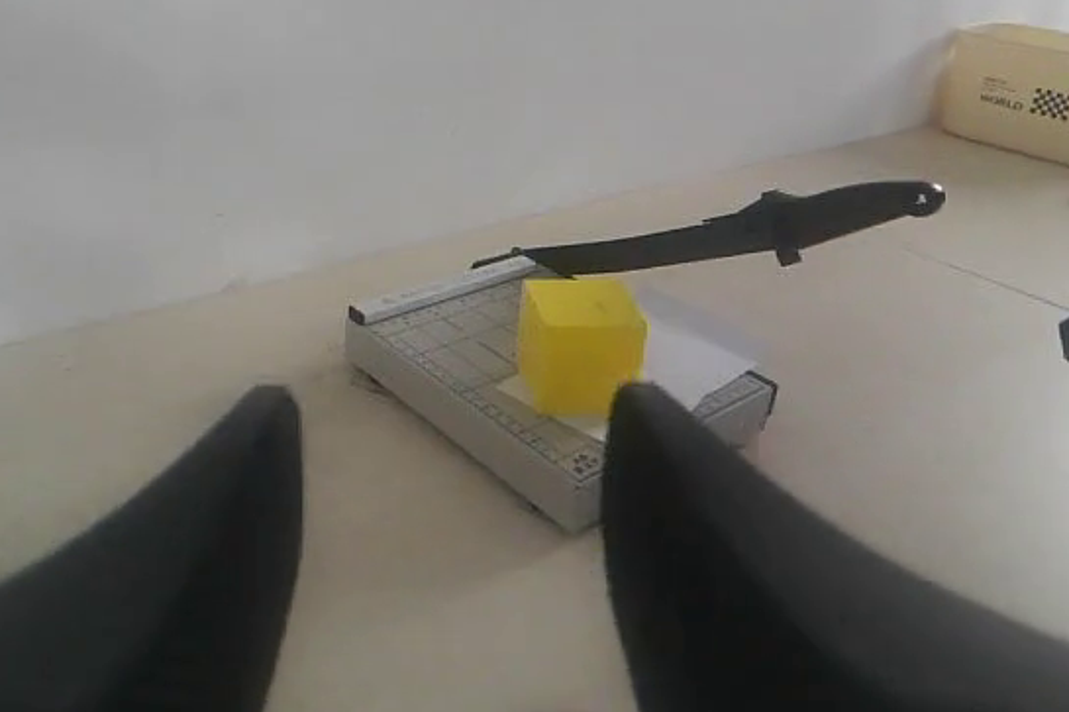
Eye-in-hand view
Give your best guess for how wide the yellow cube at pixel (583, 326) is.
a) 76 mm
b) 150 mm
a
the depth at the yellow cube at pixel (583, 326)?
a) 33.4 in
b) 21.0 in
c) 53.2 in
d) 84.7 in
b
